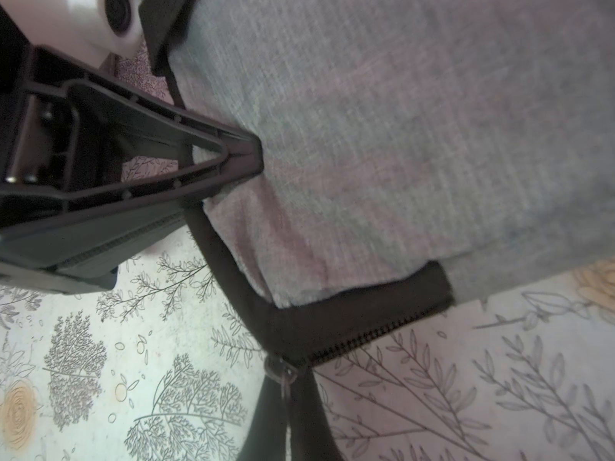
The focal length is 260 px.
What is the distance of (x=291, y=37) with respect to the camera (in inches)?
3.25

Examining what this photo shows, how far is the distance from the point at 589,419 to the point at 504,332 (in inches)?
1.14

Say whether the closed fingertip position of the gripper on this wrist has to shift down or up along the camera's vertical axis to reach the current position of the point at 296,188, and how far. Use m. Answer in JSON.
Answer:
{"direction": "up", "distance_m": 0.064}

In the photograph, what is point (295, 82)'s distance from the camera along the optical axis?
0.275 feet

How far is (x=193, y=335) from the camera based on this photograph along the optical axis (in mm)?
130

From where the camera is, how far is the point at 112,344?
14.6 cm

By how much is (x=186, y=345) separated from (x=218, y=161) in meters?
0.094

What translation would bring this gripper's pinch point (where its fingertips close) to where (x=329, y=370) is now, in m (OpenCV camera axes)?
(0.015, 0.004, 0.013)

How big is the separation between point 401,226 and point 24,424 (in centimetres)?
26.0

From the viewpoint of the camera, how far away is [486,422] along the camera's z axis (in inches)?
3.63

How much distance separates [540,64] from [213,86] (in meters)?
0.102

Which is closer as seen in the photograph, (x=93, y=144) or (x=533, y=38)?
(x=533, y=38)

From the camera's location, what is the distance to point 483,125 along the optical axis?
0.230 ft

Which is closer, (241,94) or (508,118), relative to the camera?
(508,118)

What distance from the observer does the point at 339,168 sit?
0.278 ft

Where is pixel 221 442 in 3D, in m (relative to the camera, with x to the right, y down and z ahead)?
(-0.040, 0.091, 0.117)

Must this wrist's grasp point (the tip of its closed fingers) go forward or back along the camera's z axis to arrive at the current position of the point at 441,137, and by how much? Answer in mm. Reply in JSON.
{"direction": "back", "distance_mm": 22}

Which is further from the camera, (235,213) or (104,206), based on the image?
(235,213)

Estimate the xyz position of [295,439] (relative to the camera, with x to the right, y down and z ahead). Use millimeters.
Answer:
(-3, 47, 63)

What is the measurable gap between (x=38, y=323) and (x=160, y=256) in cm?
11.9

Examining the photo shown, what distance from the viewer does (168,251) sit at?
5.67 inches

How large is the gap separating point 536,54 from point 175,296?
164 millimetres

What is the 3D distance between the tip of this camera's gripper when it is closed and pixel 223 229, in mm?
57

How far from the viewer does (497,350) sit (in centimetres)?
9.4

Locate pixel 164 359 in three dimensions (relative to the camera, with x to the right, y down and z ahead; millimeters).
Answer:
(-77, 65, 133)
